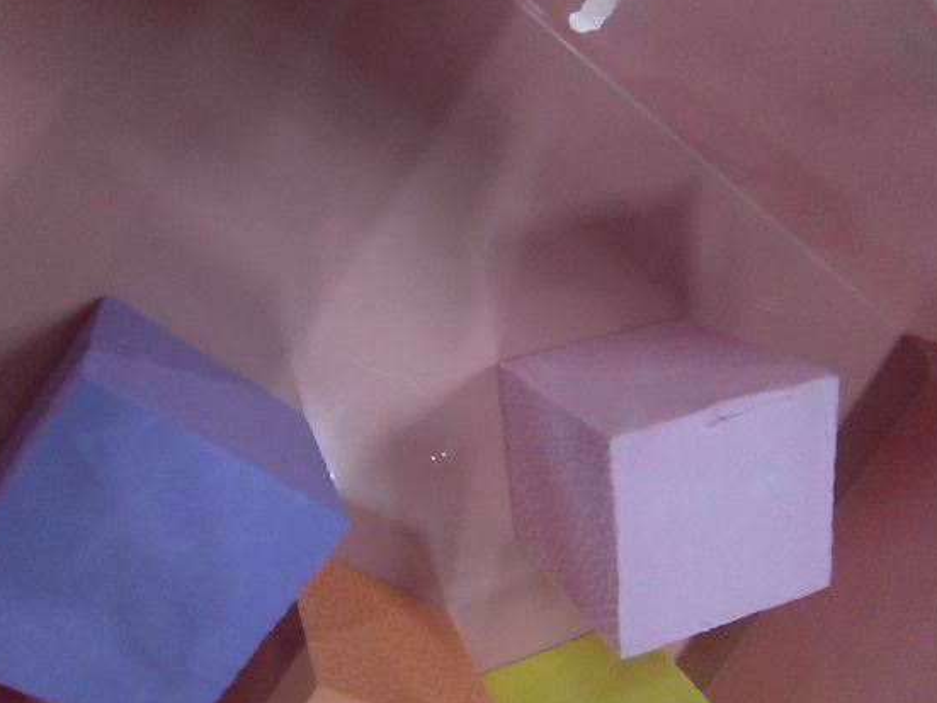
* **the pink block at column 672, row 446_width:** 9.0 centimeters.
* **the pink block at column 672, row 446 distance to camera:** 18.0 centimeters.
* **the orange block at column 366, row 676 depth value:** 18.5 centimeters.
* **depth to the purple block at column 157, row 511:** 14.8 centimeters.
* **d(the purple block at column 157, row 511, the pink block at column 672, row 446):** 11.2 centimeters.
